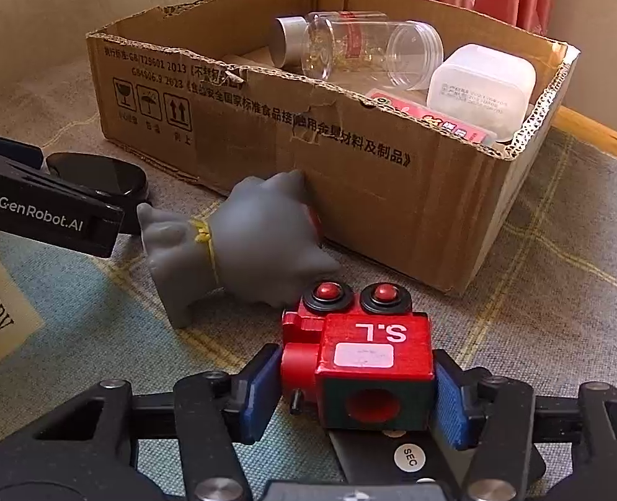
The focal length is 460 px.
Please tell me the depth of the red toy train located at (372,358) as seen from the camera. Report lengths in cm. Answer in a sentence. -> From where the picture was taken, the red toy train located at (372,358) is about 12.3 cm away.
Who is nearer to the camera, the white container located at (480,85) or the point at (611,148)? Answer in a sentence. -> The nearer to the camera, of the white container located at (480,85) and the point at (611,148), is the white container located at (480,85).
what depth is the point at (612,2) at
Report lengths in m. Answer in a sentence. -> The distance from the camera to the point at (612,2) is 0.943 m.
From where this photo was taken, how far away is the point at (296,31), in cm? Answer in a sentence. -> The point at (296,31) has a depth from the camera of 31.3 cm.
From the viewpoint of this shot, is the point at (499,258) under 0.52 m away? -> Yes.
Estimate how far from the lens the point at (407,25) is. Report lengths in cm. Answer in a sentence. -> The distance from the camera to the point at (407,25) is 29.9 cm.
